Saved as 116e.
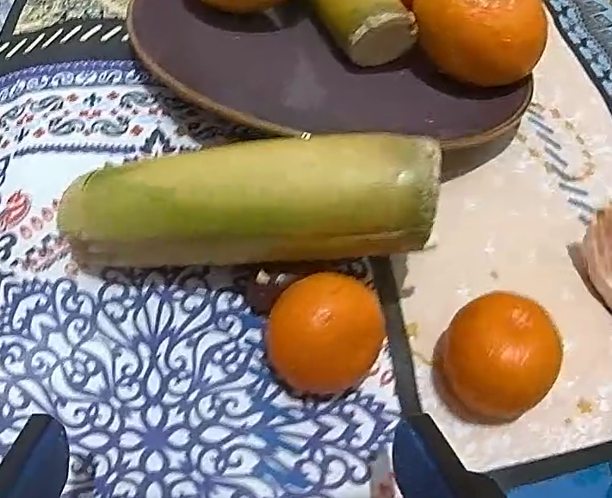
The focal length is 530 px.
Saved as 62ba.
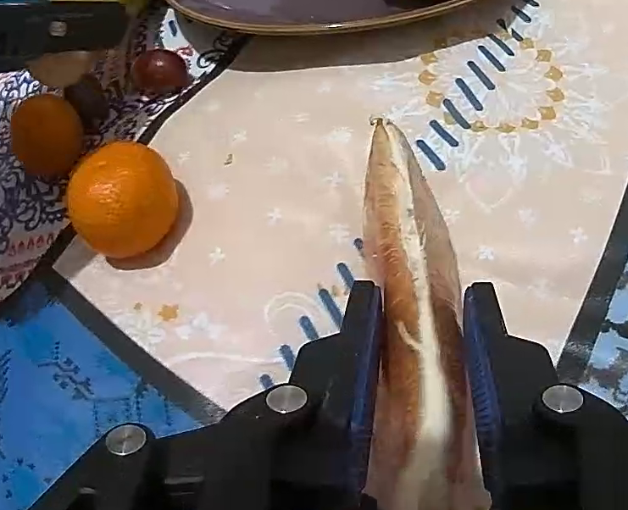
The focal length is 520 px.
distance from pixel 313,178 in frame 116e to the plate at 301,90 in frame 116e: 0.092 meters
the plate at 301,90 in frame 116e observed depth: 0.218 meters
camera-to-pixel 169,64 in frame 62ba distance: 0.203 meters
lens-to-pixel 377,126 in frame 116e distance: 0.208 meters
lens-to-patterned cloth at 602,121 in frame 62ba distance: 0.154 meters
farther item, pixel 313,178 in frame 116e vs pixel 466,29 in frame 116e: pixel 466,29 in frame 116e
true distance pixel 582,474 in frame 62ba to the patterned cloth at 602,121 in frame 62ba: 0.135 meters
